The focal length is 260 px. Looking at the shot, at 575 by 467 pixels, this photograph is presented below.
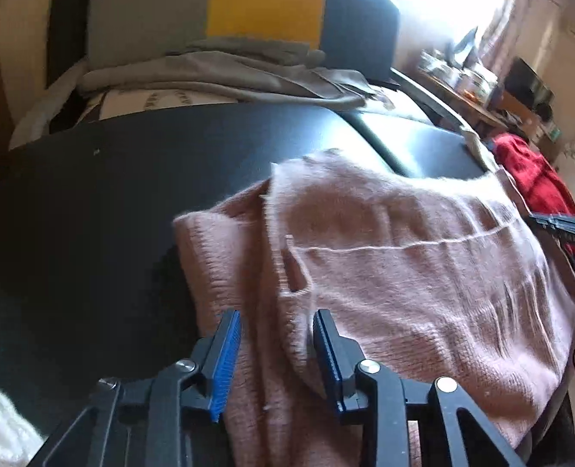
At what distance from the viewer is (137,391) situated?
0.209ft

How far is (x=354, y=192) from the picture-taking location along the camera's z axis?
192mm

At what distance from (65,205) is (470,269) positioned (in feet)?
1.19

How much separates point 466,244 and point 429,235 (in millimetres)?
42

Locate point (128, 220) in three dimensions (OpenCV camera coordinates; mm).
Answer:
(-134, -12, 195)

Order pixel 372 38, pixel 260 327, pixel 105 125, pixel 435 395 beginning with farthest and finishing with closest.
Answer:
pixel 372 38 → pixel 105 125 → pixel 260 327 → pixel 435 395

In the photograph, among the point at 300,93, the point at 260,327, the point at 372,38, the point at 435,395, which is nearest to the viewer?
the point at 435,395

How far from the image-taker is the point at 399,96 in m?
0.81

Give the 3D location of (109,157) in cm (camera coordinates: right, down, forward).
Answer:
(-19.8, -8.8, 23.9)

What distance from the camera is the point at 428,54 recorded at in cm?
106.5

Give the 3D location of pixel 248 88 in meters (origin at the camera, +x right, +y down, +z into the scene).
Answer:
(-0.090, -0.350, 0.565)

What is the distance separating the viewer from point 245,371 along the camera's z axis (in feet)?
0.38

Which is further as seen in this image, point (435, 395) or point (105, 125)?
point (105, 125)

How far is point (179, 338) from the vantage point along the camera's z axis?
0.487 feet

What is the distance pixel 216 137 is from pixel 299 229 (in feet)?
0.61

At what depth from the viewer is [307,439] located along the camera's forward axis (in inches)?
3.64

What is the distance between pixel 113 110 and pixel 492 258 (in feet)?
2.22

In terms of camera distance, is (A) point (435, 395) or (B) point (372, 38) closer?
(A) point (435, 395)

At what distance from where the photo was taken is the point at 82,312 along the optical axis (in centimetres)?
13.9

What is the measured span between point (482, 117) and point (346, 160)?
4.275ft

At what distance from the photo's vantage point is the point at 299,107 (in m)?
0.39

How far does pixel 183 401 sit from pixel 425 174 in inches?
15.37

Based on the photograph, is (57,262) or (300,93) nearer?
(57,262)
